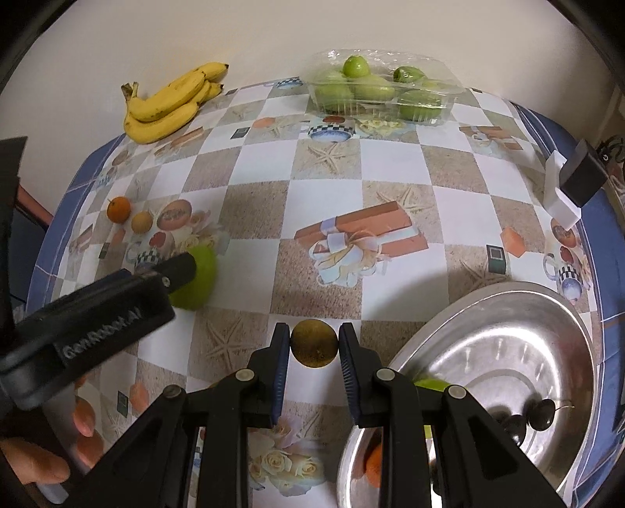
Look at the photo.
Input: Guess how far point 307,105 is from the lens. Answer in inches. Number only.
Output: 10.6
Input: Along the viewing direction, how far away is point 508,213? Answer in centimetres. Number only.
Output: 17.1
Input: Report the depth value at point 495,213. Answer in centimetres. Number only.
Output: 17.3
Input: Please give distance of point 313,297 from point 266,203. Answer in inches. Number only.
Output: 3.9
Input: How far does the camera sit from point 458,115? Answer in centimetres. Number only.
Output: 23.0
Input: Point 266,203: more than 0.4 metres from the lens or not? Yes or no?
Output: no
